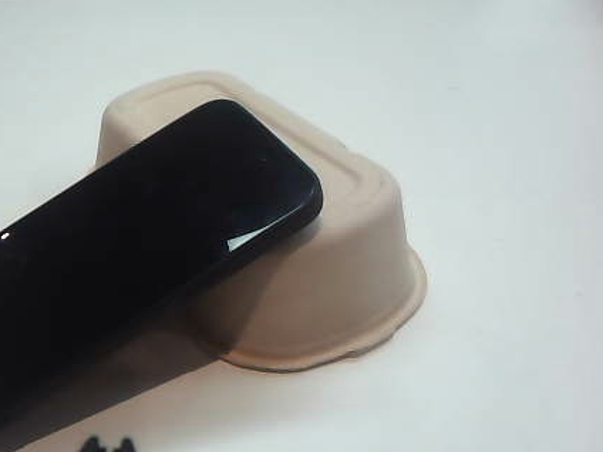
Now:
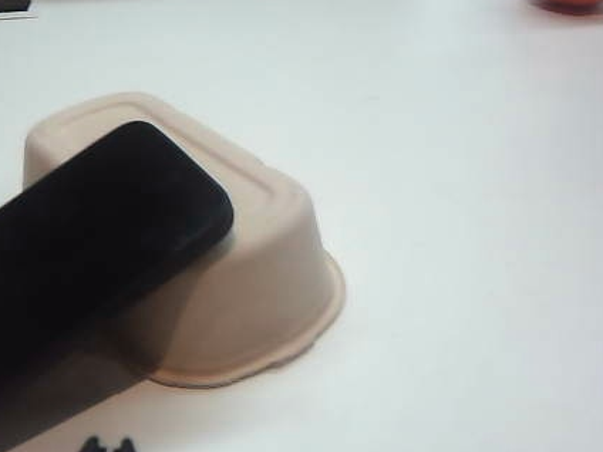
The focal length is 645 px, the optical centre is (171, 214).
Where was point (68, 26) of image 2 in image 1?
[138, 4]
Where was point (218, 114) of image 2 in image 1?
[290, 98]
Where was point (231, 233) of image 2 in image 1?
[318, 217]
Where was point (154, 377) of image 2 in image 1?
[227, 358]
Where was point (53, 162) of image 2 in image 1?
[132, 138]
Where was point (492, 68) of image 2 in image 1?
[582, 63]
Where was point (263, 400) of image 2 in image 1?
[340, 389]
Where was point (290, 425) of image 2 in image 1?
[368, 417]
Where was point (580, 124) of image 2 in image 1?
out of view
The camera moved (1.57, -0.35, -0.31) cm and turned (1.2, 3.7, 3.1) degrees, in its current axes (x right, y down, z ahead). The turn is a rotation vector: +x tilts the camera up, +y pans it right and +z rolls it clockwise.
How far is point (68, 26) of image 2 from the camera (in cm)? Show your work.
Match in image 1: (138, 4)
Lens distortion: small
Without the rotation = (138, 4) rotated by (-1.2, -3.7, -3.1) degrees = (85, 21)
Disparity in x = 85 - 68 = 17 px
Pixels from centre = 85 - 171 = -86 px
Depth = (focal length × move right - pixels from centre × move ahead) / disparity = (645 × 1.57 - (-86) × (-0.31)) / 17 = (1012.65 - 26.66) / 17 = 985.99 / 17 = 58.0 cm
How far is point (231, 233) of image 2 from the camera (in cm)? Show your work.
Match in image 1: (318, 217)
Lens distortion: small
Without the rotation = (318, 217) rotated by (-1.2, -3.7, -3.1) degrees = (275, 224)
Disparity in x = 275 - 231 = 44 px
Pixels from centre = 275 - 171 = 104 px
Depth = (focal length × move right - pixels from centre × move ahead) / disparity = (645 × 1.57 - 104 × (-0.31)) / 44 = (1012.65 - (-32.24)) / 44 = 1044.89 / 44 = 23.7 cm
